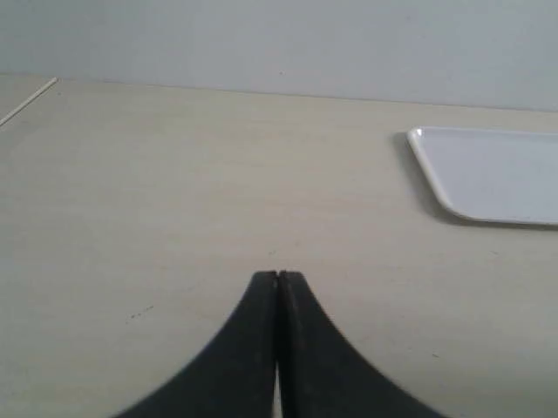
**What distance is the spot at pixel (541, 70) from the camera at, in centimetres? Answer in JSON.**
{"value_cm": 65.7}

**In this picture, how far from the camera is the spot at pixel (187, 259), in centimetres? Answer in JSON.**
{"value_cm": 38.8}

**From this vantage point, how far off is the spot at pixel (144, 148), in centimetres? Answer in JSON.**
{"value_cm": 54.4}

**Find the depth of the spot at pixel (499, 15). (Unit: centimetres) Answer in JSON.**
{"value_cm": 61.3}

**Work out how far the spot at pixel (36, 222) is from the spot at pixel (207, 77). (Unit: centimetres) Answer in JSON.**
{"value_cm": 36.3}

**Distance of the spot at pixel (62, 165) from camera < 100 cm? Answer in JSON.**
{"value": true}

